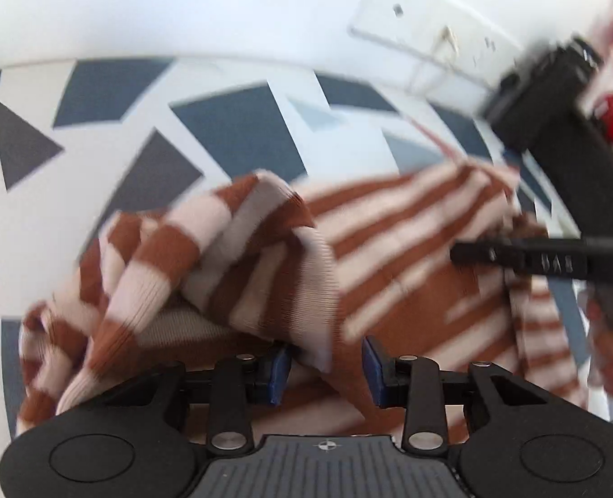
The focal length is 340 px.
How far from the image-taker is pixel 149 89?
245mm

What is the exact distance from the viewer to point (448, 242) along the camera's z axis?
238 millimetres

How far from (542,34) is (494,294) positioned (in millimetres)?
460

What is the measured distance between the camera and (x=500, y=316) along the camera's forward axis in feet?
0.767

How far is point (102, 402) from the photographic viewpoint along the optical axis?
0.067m

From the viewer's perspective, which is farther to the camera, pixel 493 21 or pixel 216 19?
pixel 493 21

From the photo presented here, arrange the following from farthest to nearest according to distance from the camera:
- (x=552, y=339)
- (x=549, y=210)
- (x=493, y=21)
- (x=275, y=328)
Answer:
(x=549, y=210) > (x=493, y=21) > (x=552, y=339) > (x=275, y=328)

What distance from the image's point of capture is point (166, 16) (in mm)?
250

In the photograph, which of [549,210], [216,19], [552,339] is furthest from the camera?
[549,210]

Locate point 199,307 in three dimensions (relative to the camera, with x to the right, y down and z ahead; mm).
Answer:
(-52, 27, 155)

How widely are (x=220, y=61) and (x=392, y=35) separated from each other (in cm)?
20.5

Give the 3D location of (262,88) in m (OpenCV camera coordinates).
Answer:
(-0.044, -0.154, 0.297)

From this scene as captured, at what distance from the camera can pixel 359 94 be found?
0.361 meters

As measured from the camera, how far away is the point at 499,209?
0.246 m

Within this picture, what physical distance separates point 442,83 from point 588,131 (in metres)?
0.293

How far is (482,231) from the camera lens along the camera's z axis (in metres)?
0.243

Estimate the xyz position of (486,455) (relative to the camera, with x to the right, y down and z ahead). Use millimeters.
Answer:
(34, 39, 48)

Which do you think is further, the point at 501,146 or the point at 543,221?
the point at 501,146

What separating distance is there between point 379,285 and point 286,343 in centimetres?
8.5

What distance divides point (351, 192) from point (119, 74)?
0.783 feet

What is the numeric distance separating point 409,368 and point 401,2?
389mm

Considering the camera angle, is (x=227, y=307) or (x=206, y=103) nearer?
(x=227, y=307)

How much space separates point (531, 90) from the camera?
0.397m
